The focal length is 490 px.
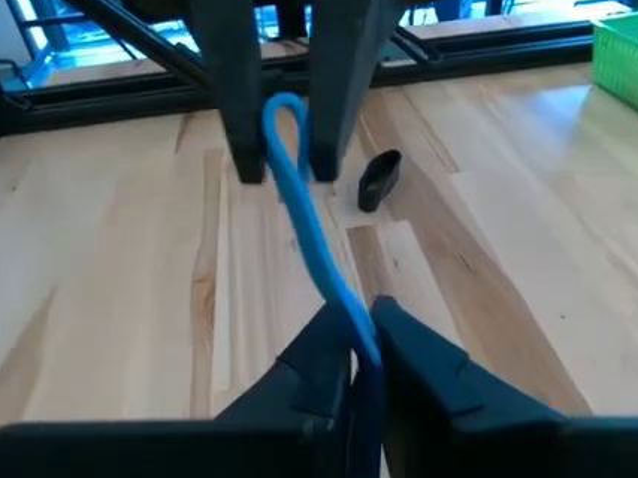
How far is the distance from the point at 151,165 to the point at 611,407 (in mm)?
371

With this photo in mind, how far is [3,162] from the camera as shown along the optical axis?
0.445 m

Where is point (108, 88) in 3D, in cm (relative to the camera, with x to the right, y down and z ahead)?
(-22.3, -15.9, 50.9)

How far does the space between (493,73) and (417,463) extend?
0.518 m

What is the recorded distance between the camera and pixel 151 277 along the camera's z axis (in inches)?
12.23

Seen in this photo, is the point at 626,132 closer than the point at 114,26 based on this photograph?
Yes

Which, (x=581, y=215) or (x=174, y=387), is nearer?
(x=174, y=387)

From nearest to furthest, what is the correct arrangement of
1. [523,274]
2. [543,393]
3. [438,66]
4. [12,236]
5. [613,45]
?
[543,393], [523,274], [12,236], [613,45], [438,66]

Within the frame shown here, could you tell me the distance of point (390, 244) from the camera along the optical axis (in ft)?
1.043

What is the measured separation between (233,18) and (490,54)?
1.632 feet

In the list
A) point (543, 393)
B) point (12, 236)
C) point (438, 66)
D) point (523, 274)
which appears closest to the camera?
point (543, 393)

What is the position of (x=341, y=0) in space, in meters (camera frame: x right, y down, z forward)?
(0.004, -0.039, 0.079)

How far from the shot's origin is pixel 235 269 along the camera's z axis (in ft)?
1.017

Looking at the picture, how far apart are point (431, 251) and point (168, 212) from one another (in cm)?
19.4

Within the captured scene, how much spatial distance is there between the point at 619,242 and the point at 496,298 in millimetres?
96

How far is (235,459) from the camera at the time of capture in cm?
3.4

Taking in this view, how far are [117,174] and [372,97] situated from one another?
255 millimetres

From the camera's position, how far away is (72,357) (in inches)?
10.45

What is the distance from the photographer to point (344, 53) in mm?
79

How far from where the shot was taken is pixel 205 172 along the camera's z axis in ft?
1.328

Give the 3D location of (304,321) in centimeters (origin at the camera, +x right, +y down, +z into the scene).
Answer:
(-0.8, 4.6, 27.3)

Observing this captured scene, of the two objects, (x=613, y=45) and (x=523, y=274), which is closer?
(x=523, y=274)

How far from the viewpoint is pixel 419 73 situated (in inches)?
19.90
